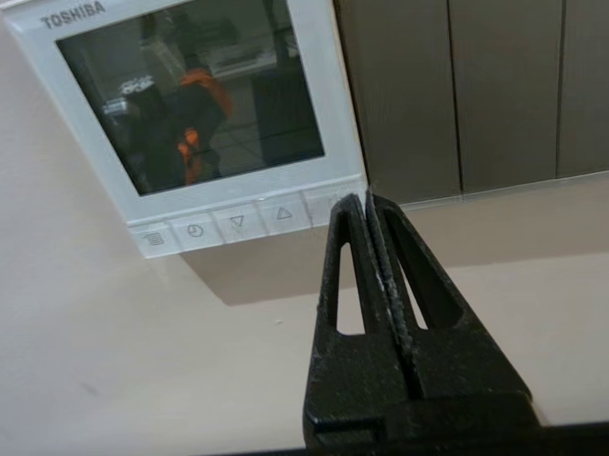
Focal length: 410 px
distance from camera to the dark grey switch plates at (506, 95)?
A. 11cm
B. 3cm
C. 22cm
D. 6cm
A
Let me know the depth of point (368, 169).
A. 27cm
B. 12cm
B
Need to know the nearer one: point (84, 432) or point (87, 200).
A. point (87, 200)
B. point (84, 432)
A
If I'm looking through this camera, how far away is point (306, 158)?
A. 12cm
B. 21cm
A
